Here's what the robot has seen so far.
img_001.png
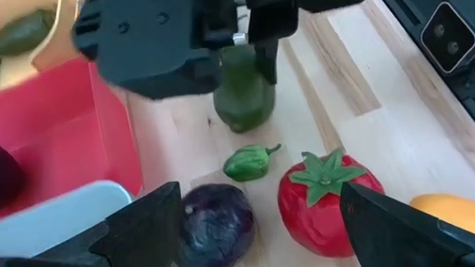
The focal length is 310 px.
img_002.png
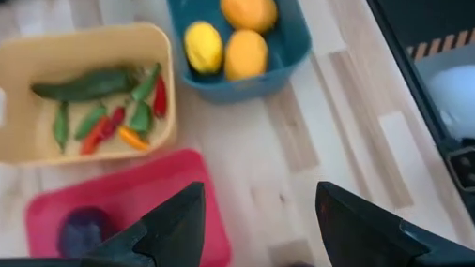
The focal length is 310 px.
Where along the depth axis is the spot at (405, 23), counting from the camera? I'd say 137.8 cm.
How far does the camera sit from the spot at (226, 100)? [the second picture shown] It's about 36.3 cm away.
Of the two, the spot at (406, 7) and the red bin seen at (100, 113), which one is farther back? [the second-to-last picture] The spot at (406, 7) lies farther out.
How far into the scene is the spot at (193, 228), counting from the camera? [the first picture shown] 19.3 cm.
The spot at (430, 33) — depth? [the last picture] Estimated at 135.8 cm.
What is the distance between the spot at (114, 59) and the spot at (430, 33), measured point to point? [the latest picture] Close to 144.7 cm.
